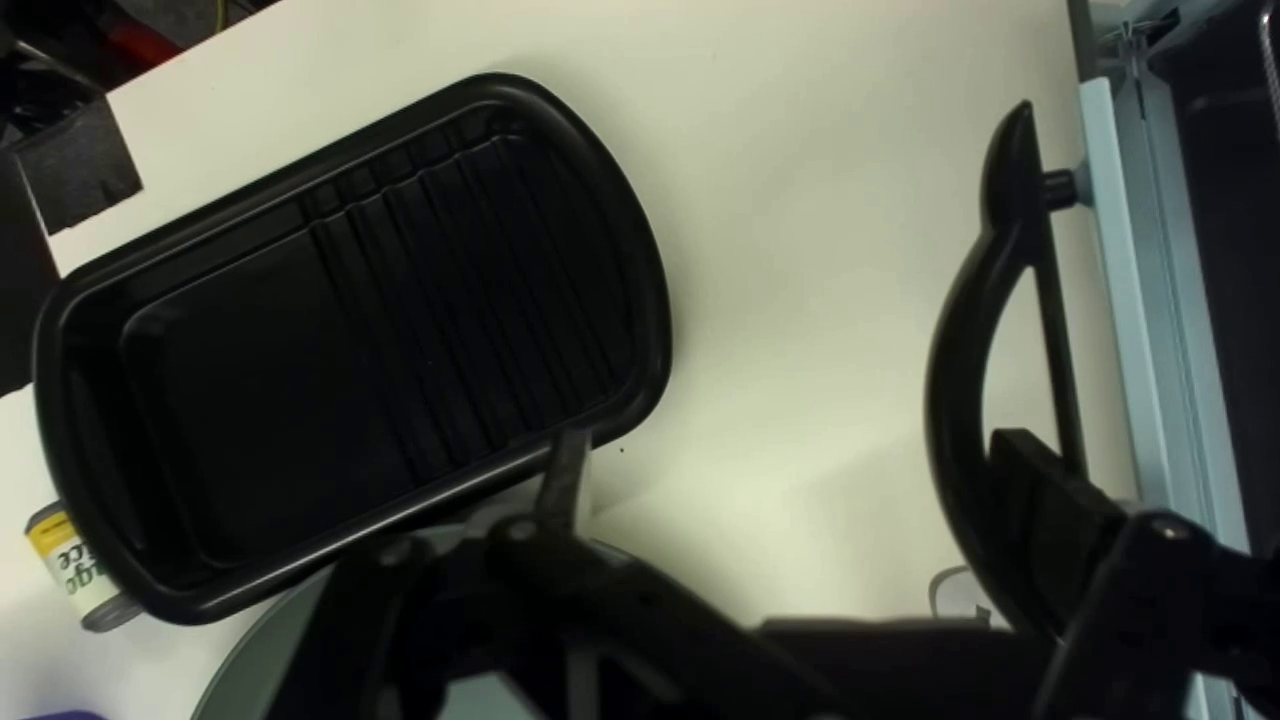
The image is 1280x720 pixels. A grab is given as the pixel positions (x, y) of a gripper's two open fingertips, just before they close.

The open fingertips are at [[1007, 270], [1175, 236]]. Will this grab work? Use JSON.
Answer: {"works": false, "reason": "blocked"}

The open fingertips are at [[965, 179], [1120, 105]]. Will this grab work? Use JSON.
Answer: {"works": false, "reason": "off_balance"}

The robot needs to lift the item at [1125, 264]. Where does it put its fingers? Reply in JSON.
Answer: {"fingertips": [[1055, 321], [1157, 288]]}

